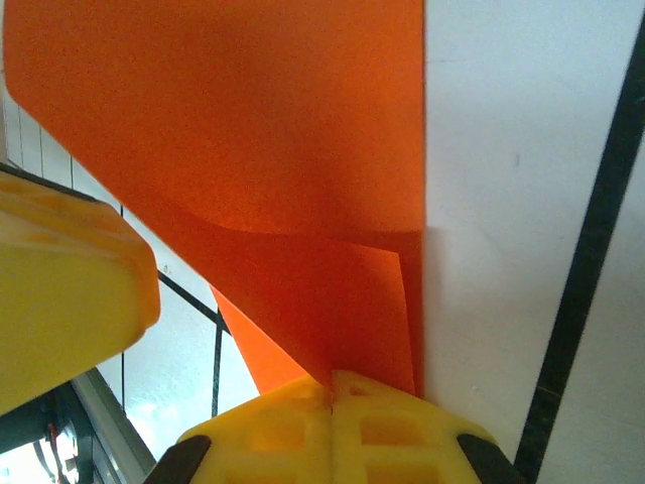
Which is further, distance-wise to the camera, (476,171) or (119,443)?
(119,443)

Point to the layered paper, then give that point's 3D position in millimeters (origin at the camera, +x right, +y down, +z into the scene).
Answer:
[273, 151], at (-12, -23, 98)

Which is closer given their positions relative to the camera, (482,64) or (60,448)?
(482,64)

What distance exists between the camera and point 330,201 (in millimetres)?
90

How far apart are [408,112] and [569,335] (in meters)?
0.047

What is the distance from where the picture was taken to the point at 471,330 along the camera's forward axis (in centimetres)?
7.2

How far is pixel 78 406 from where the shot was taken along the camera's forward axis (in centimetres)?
30.5

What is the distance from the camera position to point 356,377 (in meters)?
0.085

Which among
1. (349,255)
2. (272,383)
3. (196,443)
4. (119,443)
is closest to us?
(196,443)

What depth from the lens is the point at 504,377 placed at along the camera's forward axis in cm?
6.8

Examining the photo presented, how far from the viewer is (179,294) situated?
160 millimetres

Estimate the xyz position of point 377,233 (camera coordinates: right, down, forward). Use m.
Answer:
(0.012, -0.003, 0.083)

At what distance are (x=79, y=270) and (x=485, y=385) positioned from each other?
0.231 ft

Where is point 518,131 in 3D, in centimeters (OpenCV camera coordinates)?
(3.1, -1.8, 6.3)

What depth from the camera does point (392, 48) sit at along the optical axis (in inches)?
3.01

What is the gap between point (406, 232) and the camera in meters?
0.079

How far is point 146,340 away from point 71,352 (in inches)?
5.64

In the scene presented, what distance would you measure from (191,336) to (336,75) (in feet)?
0.376
